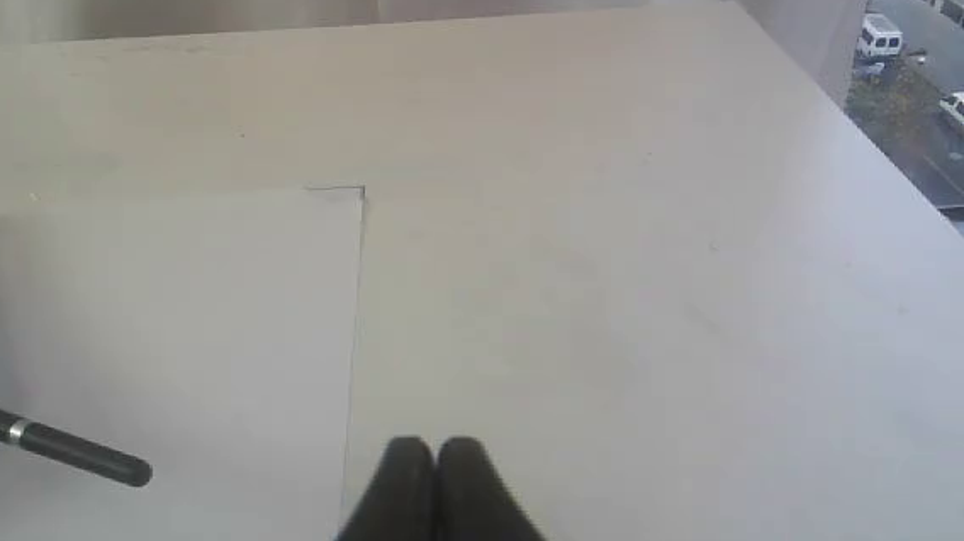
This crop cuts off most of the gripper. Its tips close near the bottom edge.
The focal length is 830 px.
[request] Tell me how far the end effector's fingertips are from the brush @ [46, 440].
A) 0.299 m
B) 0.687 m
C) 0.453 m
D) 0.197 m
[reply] D)
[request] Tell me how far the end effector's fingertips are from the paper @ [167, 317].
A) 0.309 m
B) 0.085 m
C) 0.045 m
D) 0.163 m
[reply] A)
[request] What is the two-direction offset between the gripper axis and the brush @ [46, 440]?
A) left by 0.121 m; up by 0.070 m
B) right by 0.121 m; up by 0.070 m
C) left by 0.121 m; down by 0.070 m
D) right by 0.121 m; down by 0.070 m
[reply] C)
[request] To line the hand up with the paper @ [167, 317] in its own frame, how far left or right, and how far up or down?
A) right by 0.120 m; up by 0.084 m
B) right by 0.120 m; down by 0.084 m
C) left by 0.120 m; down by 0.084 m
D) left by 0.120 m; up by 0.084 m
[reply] C)
